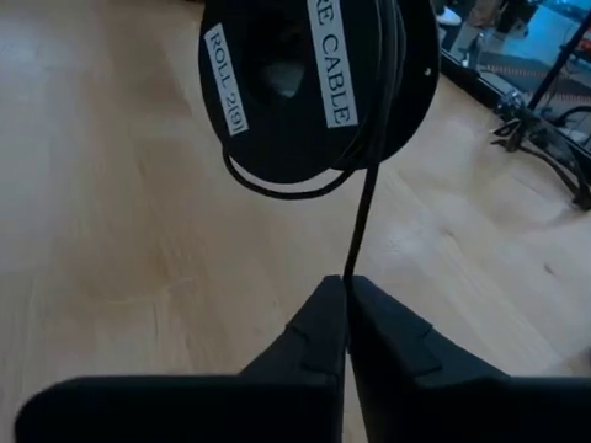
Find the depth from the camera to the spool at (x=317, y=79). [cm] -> 10.3 centimeters.
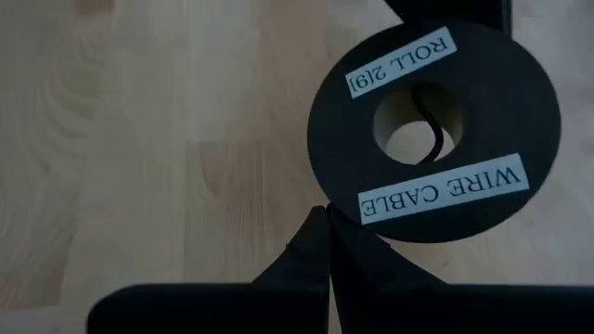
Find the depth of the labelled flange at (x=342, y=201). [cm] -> 9.5 centimeters.
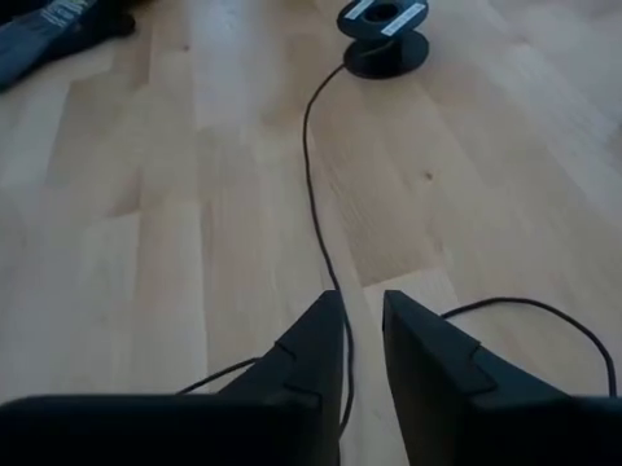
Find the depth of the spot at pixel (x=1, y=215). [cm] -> 32.3 centimeters.
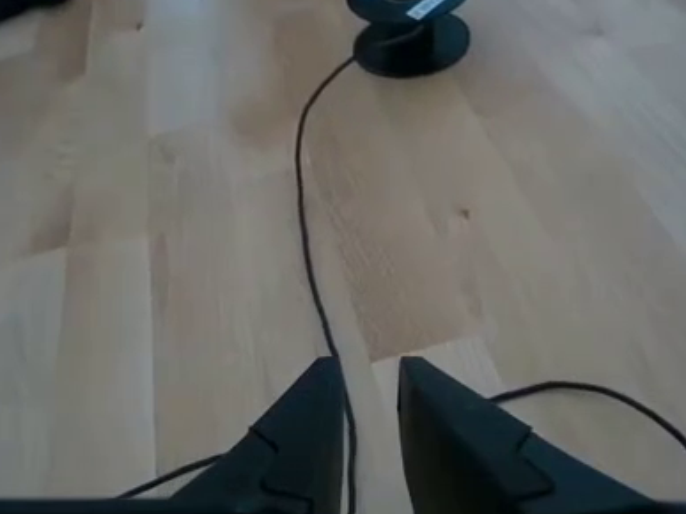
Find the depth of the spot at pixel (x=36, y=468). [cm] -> 20.9 centimeters.
